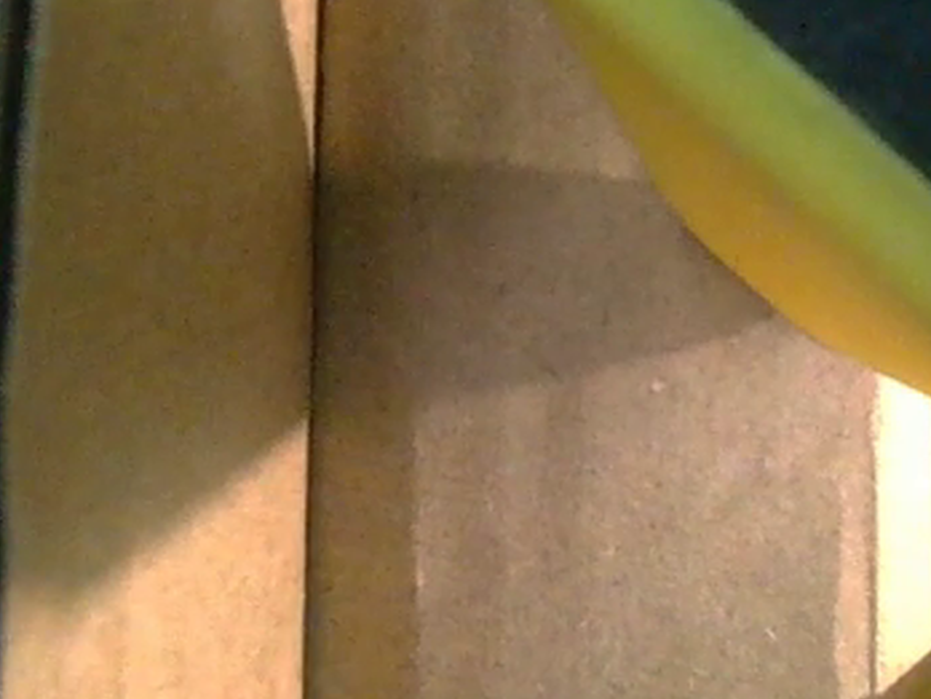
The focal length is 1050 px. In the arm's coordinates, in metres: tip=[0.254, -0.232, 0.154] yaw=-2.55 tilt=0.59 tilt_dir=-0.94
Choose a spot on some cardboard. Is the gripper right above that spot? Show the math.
Cardboard: at (437, 553)
Spot straight below the gripper: (637, 646)
Error right in the picture: about -0.014 m
Error up in the picture: about 0.012 m
Picture right, in the arm's axes = (cos(yaw), sin(yaw)) = (cos(-2.55), sin(-2.55)) = (-0.830, -0.558)
Picture up, in the arm's axes = (-sin(yaw), cos(yaw)) = (0.558, -0.830)
Move = error right * picture right + error up * picture up = -0.014 * (-0.830, -0.558) + 0.012 * (0.558, -0.830) = (0.018, -0.002) m
New position = tip + move = (0.254, -0.232) + (0.018, -0.002) = (0.272, -0.234) m
Distance to move = sqrt(0.018^2 + (-0.002)^2) = 0.018 m
Lined up (within 0.02 m)? 0.018 < 0.02, so yes
